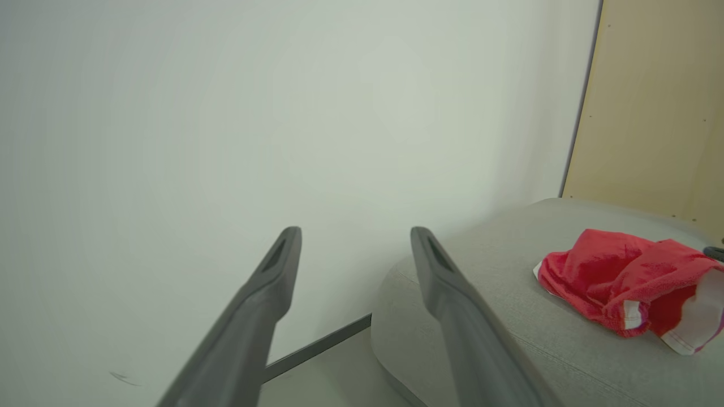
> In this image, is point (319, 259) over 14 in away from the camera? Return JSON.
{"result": true}
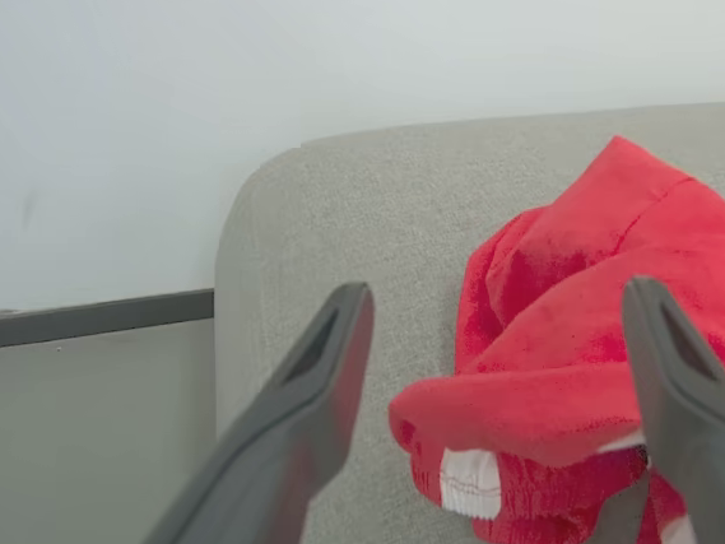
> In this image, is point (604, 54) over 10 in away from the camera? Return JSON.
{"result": true}
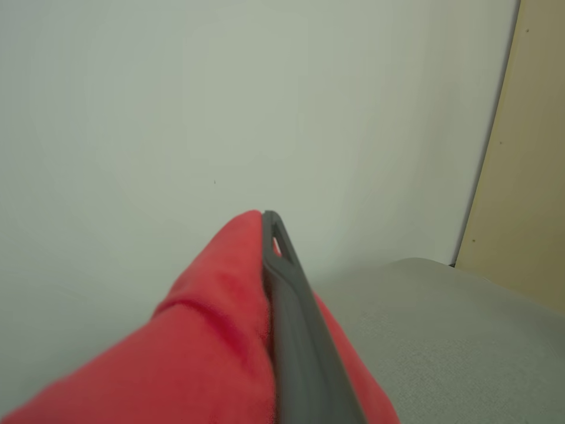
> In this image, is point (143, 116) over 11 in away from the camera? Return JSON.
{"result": true}
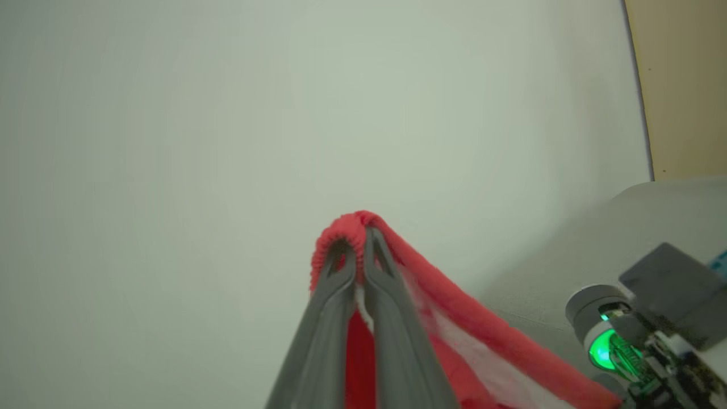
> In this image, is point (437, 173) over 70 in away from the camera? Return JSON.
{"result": false}
